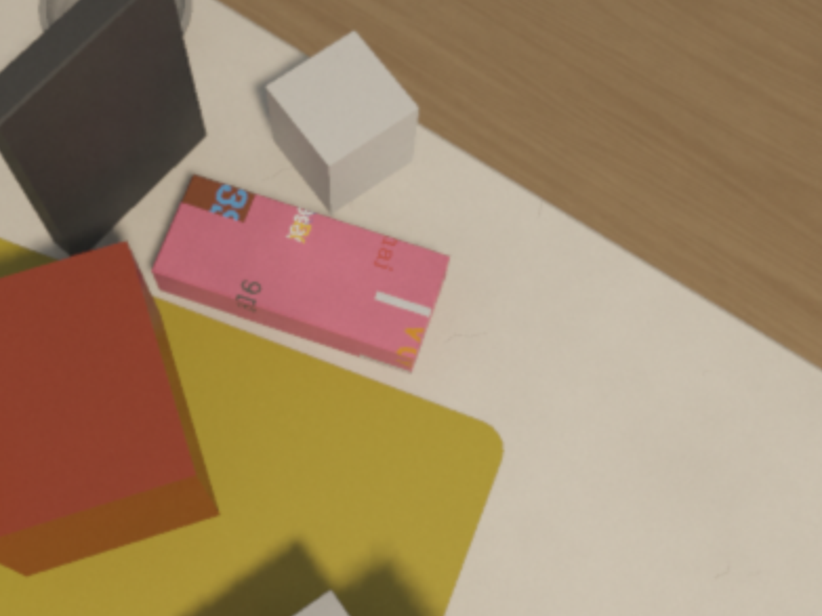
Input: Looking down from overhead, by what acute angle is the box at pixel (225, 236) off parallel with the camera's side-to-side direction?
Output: 18°.
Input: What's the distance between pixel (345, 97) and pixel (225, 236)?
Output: 61 millimeters.
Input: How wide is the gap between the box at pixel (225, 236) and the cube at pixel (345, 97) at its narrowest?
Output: 9 millimeters.
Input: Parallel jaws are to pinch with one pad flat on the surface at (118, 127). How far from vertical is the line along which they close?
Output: 90°.
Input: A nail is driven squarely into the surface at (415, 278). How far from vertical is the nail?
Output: 0°.
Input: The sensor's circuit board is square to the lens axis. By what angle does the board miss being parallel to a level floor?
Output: 21°.
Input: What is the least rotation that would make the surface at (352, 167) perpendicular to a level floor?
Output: 0°.
